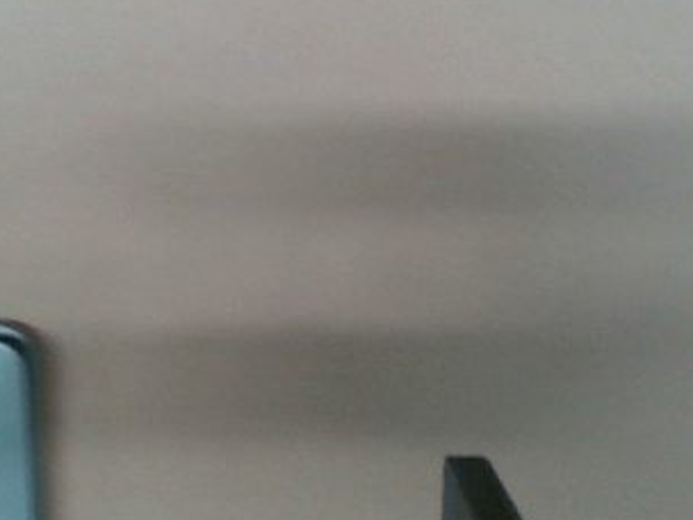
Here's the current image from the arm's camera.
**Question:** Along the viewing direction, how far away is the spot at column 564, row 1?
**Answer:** Somewhere near 27.4 centimeters.

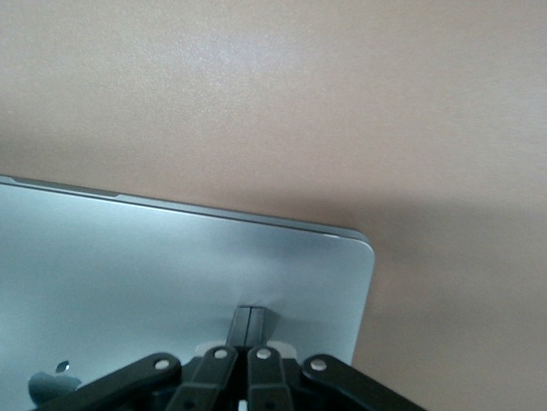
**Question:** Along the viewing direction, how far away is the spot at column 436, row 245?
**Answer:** Somewhere near 16.7 centimeters.

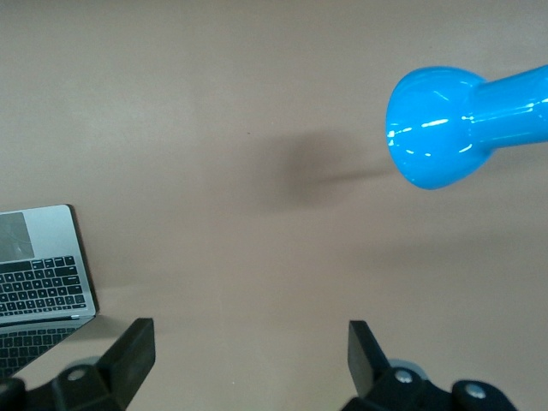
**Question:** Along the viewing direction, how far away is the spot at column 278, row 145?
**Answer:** Somewhere near 54.3 centimeters.

